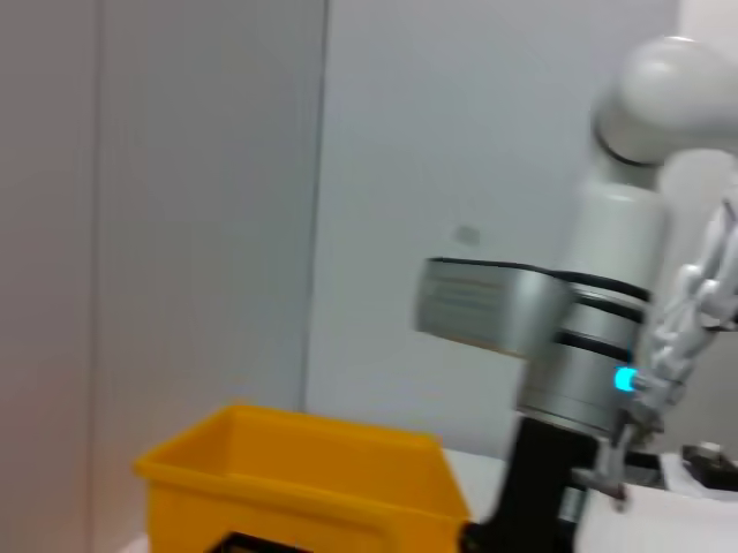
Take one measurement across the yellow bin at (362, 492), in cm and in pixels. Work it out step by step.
Physical size ≈ 22.9 cm
Edges: (148, 479), (453, 479)
Apparent size = 453 − 148 = 305 px
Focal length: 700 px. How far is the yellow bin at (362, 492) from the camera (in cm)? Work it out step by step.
Depth = focal length × physical size ÷ apparent size = 700 × 22.9 ÷ 305 = 52.6 cm
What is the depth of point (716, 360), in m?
2.454
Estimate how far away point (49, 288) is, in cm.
47.8
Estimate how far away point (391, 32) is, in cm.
83.9
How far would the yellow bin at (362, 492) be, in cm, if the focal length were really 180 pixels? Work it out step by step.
Depth = focal length × physical size ÷ apparent size = 180 × 22.9 ÷ 305 = 13.5 cm
